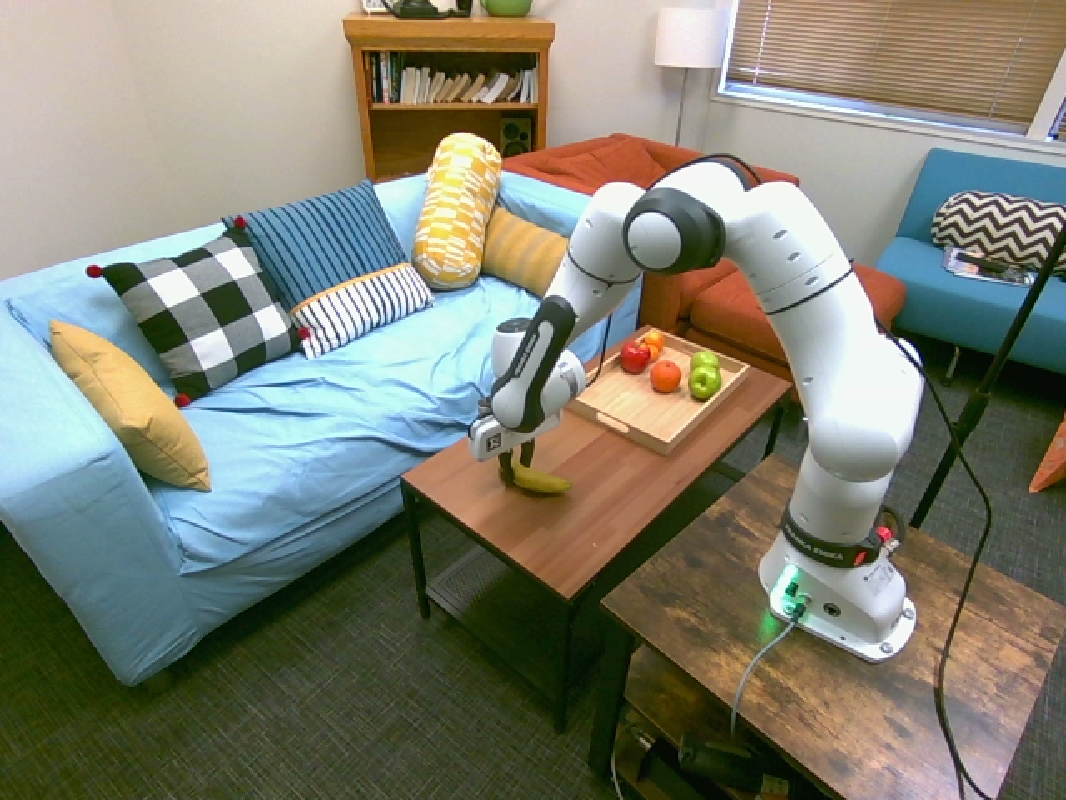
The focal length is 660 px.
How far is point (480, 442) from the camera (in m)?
1.196
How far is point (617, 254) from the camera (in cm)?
90.3
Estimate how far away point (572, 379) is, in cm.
110.1
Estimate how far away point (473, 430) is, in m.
1.192
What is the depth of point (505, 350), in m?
1.125
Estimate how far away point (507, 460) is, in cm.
127.4
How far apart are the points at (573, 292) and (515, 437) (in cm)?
38.5
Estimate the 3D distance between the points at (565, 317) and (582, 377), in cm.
19.3
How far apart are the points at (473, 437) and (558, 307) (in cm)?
35.1
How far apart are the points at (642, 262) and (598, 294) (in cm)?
7.4
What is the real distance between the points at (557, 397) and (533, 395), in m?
0.056
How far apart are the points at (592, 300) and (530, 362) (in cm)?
13.6
